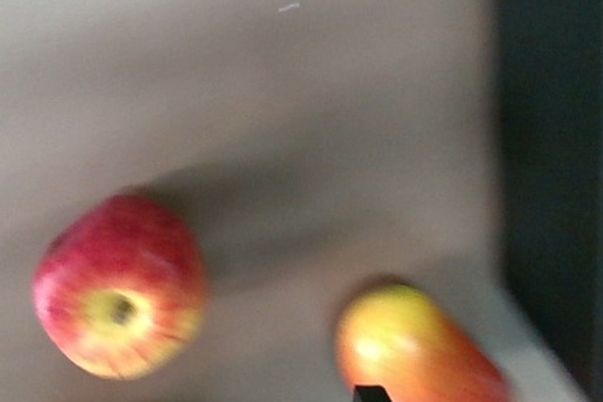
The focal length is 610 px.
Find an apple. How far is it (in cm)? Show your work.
Pixel: (120, 290)
Edge pixels: (55, 344), (192, 235)
Span in pixels = sqrt((192 - 55)**2 + (344 - 235)**2) = 175 px
True span ~ 7.3 cm
Depth = focal length * true span / span in pixels = 610 * 7.3 / 175 = 25.4 cm
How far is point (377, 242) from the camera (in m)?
0.30
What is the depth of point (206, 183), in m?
0.29
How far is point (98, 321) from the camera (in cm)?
23.8
